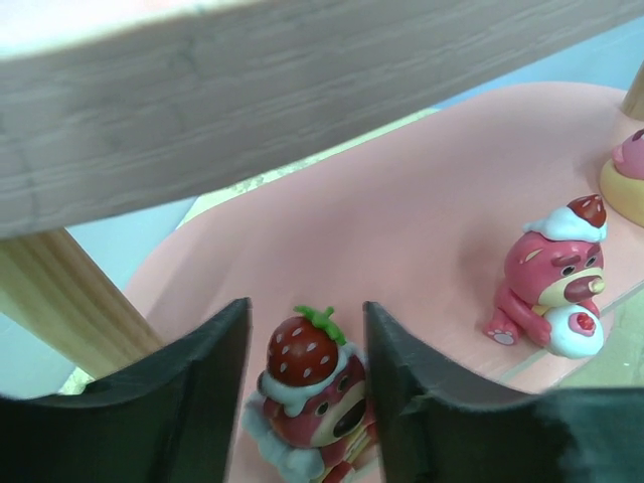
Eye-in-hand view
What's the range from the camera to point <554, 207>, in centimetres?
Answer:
Approximately 22.6 cm.
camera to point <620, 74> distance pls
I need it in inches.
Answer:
It's roughly 22.8 in from the lens.
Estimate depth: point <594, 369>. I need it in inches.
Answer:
It's 13.9 in away.
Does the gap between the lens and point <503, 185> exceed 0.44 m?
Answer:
Nope.
